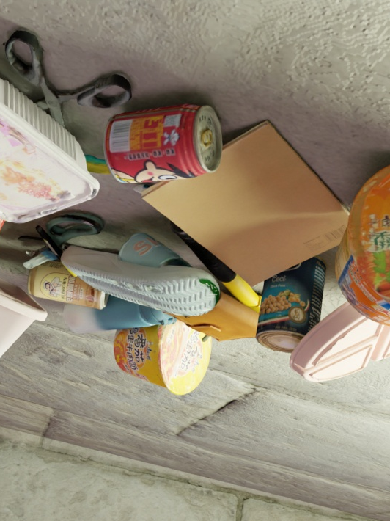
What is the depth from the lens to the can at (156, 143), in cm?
61.9
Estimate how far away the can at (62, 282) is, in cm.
99.9
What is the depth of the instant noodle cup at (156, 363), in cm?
107.7
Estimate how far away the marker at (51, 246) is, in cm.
91.1
